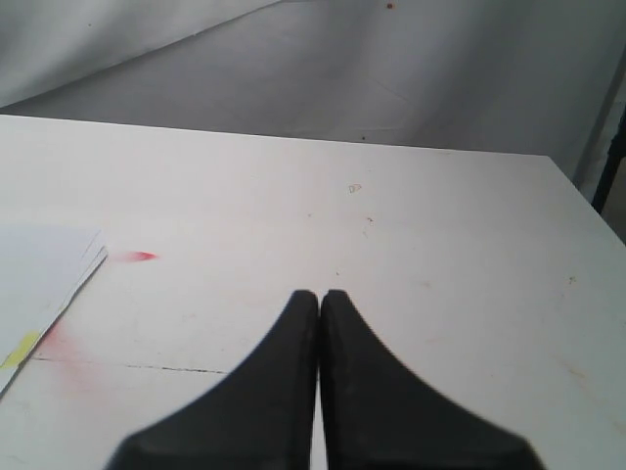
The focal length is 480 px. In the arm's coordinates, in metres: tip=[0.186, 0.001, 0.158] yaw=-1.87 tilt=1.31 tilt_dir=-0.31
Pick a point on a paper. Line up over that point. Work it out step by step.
Paper: at (46, 261)
Spot straight below the gripper: below the image
Error right in the image ≈ -0.213 m
Error up in the image ≈ 0.235 m
Image right, in the arm's axes = (cos(yaw), sin(yaw)) = (cos(-1.87), sin(-1.87)) = (-0.295, -0.956)
Image up, in the arm's axes = (-sin(yaw), cos(yaw)) = (0.956, -0.295)
Move = error right * image right + error up * image up = -0.213 * (-0.295, -0.956) + 0.235 * (0.956, -0.295) = (0.287, 0.134) m
New position = tip + move = (0.186, 0.001) + (0.287, 0.134) = (0.473, 0.135) m
Distance to move = sqrt(0.287^2 + 0.134^2) = 0.317 m
Lined up before moving (within 0.02 m)? 0.317 >= 0.02, so no
